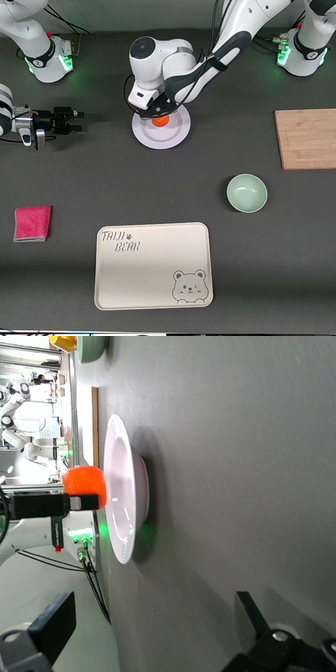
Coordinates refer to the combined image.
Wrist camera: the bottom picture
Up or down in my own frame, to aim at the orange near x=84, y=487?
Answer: up
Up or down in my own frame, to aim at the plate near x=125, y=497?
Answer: up
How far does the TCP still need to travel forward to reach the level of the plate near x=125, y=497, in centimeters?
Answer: 28
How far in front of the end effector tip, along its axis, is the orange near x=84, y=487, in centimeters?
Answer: 21
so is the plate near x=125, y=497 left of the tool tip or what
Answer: yep
